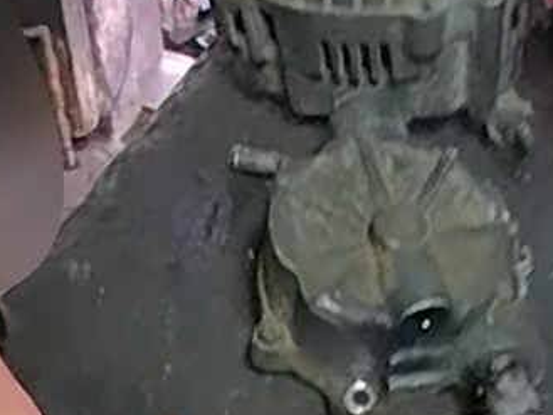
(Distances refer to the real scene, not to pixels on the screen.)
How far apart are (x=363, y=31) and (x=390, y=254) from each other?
0.391 ft

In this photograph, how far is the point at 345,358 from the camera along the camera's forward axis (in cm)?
29.9

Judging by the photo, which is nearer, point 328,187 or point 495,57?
point 328,187

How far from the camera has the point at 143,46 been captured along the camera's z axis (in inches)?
69.47

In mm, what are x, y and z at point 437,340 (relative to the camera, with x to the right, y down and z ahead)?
(48, 40, 289)

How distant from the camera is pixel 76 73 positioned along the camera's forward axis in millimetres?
1594

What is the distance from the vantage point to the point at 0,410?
19.8 centimetres

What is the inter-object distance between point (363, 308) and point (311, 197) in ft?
0.15

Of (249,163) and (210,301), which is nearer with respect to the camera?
(210,301)

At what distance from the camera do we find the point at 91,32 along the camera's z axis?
5.225 ft

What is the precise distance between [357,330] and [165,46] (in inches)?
68.03

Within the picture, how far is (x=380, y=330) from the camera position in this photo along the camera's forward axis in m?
0.28

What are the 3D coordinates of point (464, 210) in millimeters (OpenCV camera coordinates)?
(62, 1, 313)

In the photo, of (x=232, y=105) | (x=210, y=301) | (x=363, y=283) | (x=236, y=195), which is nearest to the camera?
(x=363, y=283)

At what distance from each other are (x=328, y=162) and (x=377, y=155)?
17mm

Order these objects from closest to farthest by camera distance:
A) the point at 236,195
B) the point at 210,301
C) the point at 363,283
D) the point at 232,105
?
1. the point at 363,283
2. the point at 210,301
3. the point at 236,195
4. the point at 232,105

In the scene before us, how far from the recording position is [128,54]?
172.7cm

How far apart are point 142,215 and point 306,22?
4.00 inches

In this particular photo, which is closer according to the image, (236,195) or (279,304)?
(279,304)

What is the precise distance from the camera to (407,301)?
0.917 feet

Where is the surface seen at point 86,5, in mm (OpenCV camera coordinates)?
(-309, -328, 1553)

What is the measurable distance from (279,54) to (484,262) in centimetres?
14.7

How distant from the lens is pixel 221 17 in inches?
16.15
